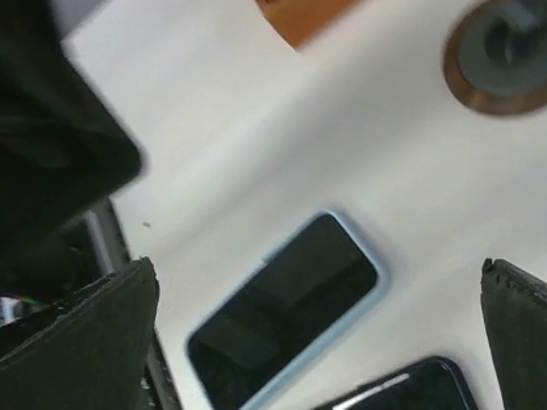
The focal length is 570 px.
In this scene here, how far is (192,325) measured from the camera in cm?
42.7

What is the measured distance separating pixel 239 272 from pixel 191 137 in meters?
0.135

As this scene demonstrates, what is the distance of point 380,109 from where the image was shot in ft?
1.302

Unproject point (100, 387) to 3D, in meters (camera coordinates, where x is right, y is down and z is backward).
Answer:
(-0.034, 0.036, -0.114)

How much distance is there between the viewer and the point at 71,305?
11.2 cm

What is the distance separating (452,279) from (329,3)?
0.229 metres

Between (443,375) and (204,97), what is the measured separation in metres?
0.305

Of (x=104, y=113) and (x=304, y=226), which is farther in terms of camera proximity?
(x=304, y=226)

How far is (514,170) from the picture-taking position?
13.11 inches

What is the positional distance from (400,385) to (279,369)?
81mm

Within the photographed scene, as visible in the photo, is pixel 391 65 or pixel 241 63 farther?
pixel 241 63

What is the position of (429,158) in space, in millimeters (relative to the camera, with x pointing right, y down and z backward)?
(103, -31, -366)

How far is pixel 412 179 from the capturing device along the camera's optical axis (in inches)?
14.46

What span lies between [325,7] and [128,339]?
1.176 ft

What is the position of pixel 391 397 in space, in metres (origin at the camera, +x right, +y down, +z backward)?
(0.068, 0.111, -0.322)

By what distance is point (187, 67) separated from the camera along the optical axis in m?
0.518

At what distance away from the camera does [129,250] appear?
0.489 metres

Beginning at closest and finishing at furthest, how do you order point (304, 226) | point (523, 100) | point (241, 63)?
1. point (523, 100)
2. point (304, 226)
3. point (241, 63)

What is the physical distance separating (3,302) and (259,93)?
307mm

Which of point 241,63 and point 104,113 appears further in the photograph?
point 241,63

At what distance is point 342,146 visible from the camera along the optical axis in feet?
1.326

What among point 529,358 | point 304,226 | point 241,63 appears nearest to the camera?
point 529,358

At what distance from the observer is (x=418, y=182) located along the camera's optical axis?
36.5cm
